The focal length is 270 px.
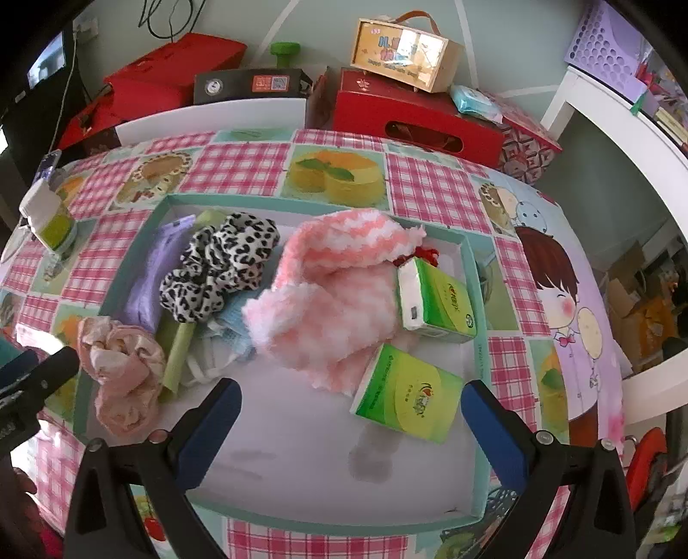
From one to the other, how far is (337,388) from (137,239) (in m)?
0.21

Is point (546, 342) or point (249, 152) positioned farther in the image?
point (249, 152)

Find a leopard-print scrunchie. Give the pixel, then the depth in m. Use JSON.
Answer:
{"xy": [219, 267], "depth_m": 0.156}

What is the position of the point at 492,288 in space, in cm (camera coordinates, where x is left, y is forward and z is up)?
(-14.0, 23.2, 1.4)

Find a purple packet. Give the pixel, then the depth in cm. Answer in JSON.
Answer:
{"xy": [151, 280], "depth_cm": 15.0}

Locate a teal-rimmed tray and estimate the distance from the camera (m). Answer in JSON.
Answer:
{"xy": [258, 200], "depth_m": 0.206}

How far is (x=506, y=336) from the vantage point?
0.683 ft

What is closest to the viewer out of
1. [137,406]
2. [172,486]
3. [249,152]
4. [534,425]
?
[172,486]

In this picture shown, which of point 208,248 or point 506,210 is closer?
point 208,248

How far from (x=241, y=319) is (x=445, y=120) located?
0.46 m

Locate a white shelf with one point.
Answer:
(624, 129)

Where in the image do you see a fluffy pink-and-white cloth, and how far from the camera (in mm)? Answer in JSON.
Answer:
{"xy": [336, 301], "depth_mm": 159}

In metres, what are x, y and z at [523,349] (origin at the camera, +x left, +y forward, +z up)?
(-0.161, 0.203, -0.042)

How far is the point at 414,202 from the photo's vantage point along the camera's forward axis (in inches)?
10.57

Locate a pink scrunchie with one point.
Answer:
[121,361]

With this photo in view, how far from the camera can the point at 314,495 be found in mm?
134

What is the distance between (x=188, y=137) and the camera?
0.28 m

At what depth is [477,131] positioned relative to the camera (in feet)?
1.22

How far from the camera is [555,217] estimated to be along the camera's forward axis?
12.47 inches

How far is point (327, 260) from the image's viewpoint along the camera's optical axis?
15.9 cm

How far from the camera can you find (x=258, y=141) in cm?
28.8

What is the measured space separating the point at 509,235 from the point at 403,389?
0.25 meters

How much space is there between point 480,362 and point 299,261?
0.14m
